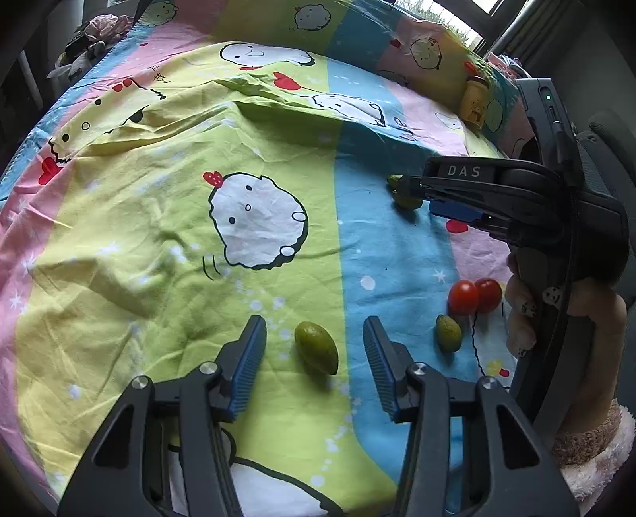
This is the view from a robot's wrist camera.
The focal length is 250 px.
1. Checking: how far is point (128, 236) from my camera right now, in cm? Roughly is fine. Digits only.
11
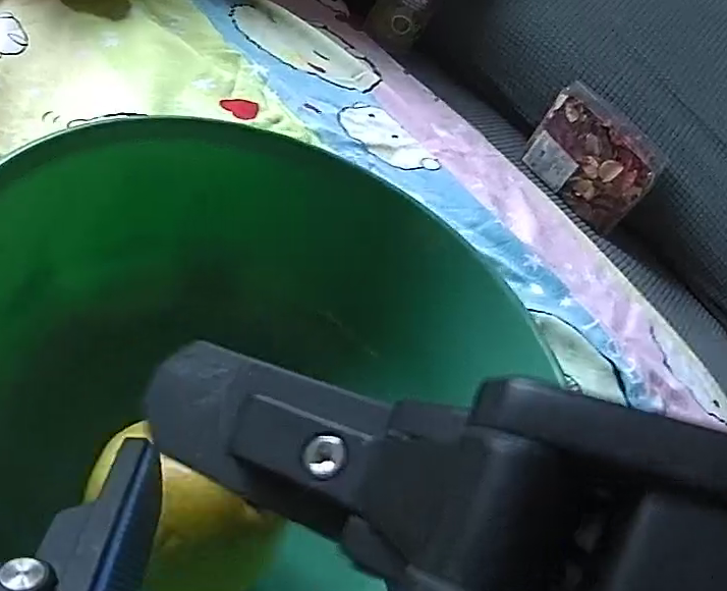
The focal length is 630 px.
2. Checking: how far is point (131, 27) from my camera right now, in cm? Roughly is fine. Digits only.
39
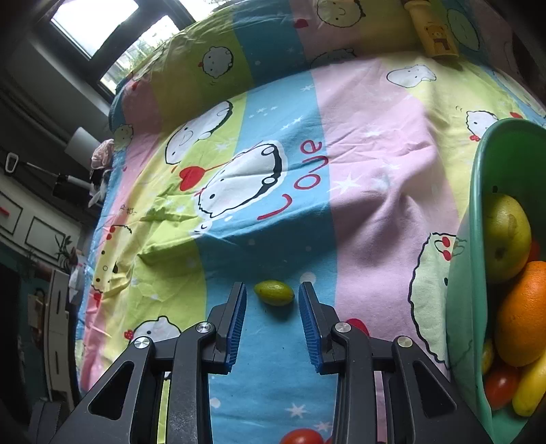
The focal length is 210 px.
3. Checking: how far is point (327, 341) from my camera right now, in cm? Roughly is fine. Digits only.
7
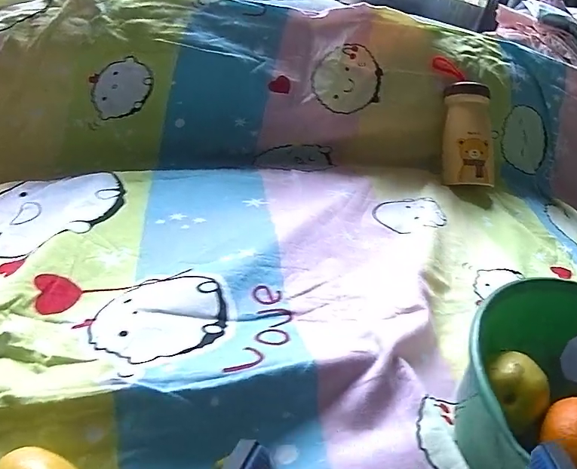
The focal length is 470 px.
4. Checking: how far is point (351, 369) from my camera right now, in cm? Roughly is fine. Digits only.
26
